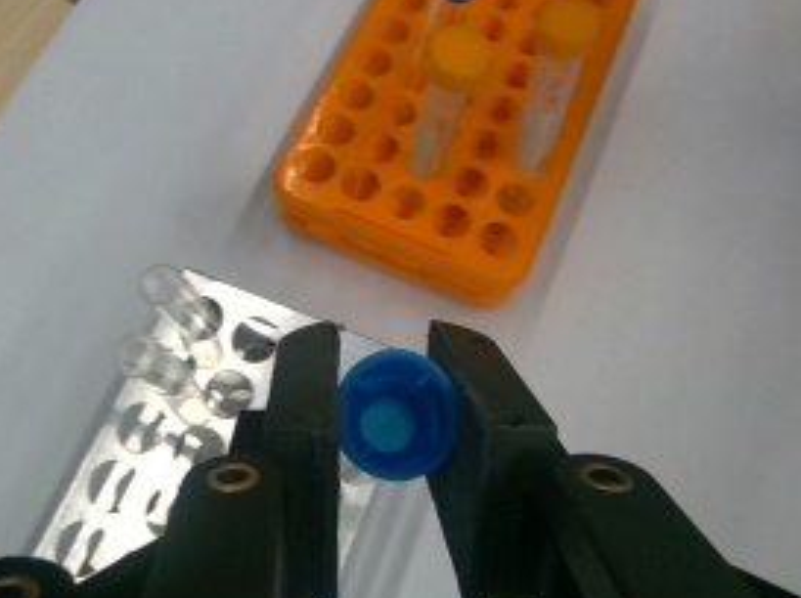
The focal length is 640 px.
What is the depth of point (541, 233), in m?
0.286
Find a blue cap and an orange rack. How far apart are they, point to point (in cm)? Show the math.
Blue cap: at (397, 400), depth ≈ 8.7 cm
Orange rack: at (450, 227), depth ≈ 29.5 cm
Gap in the image plane ≈ 7.7 cm
Depth gap = 29.5 − 8.7 = 20.8 cm
Distance = √(gap in the image plane² + depth gap²) = √(7.7² + 20.8²) = 22.2 cm
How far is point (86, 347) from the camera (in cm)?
32.1
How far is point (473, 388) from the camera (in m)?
0.085
